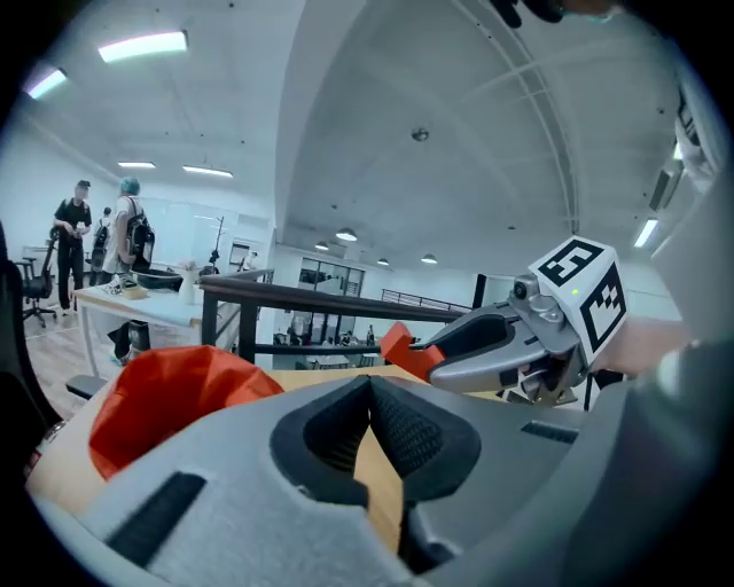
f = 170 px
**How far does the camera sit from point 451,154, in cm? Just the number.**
221.3

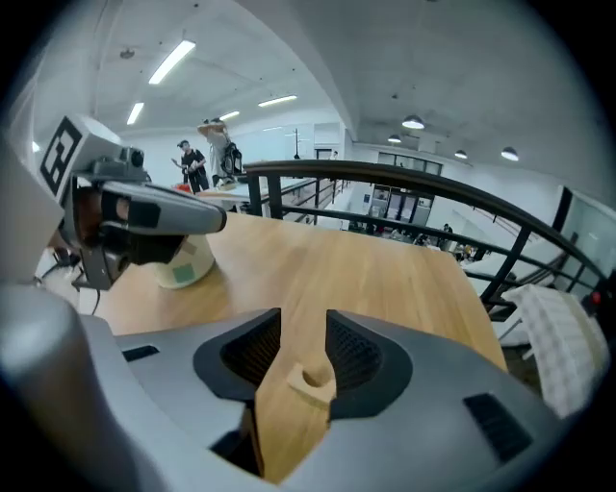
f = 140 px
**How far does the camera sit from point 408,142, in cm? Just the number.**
434.0

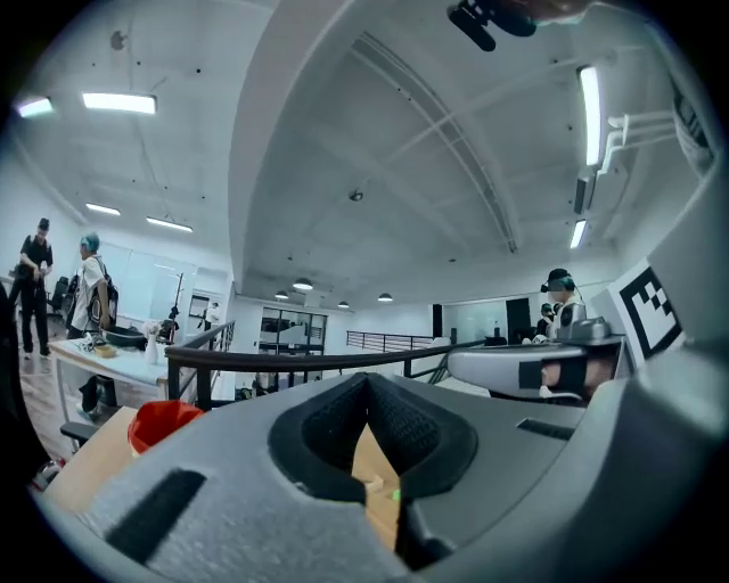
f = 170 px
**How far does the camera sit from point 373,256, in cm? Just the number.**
491.1

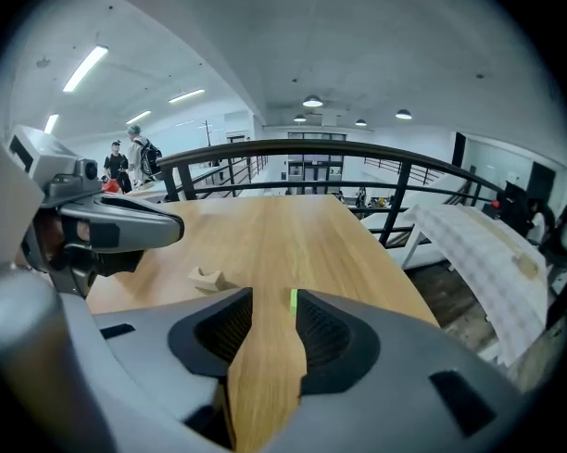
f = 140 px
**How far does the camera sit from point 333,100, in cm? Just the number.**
407.1

